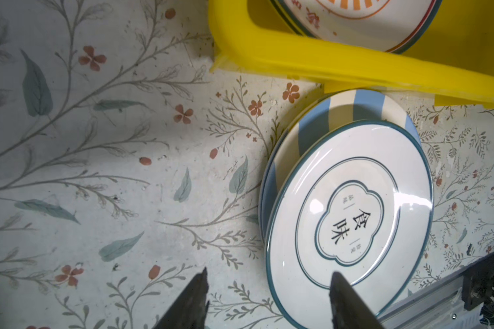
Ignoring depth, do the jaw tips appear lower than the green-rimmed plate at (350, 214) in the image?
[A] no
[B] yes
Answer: B
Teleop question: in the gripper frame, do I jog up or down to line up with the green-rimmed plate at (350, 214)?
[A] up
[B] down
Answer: B
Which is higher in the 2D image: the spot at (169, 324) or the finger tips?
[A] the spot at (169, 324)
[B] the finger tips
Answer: B
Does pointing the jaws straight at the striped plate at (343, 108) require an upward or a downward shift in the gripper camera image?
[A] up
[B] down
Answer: A
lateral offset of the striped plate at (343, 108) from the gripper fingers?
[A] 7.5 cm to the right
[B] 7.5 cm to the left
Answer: A
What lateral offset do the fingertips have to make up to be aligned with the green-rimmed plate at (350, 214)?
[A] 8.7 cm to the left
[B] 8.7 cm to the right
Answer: B
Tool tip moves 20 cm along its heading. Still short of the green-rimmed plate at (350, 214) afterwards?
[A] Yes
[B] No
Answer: B
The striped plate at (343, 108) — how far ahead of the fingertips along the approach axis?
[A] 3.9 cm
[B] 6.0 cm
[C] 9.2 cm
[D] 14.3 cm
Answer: D
